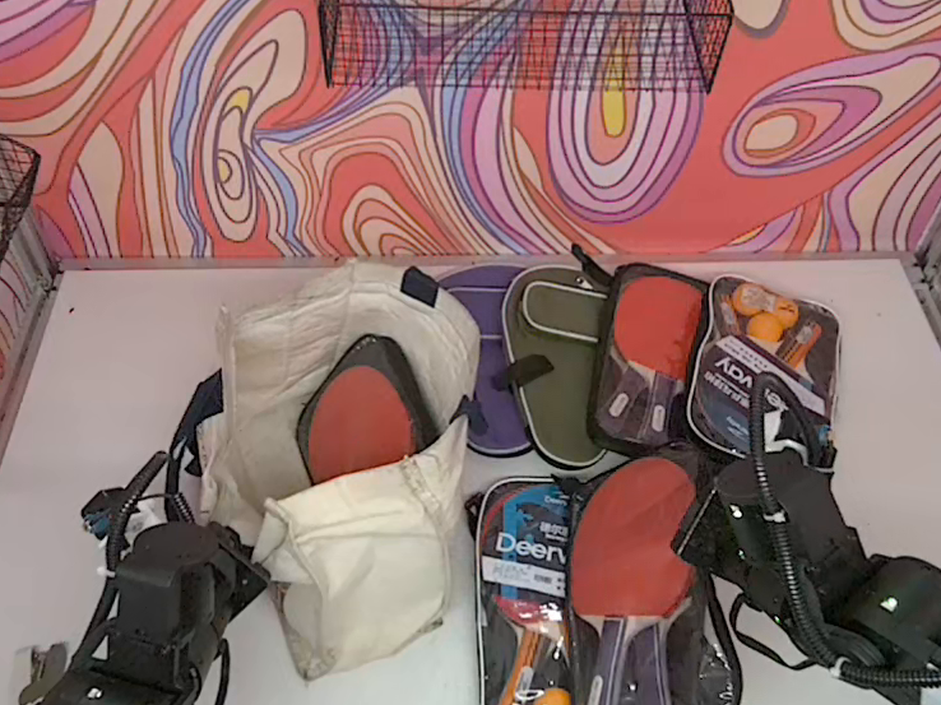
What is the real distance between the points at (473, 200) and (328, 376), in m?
0.32
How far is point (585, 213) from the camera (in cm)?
121.6
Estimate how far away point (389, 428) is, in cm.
94.7
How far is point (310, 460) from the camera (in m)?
1.02
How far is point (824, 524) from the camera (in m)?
0.59
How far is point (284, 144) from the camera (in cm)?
113.4
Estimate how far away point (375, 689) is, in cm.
87.7
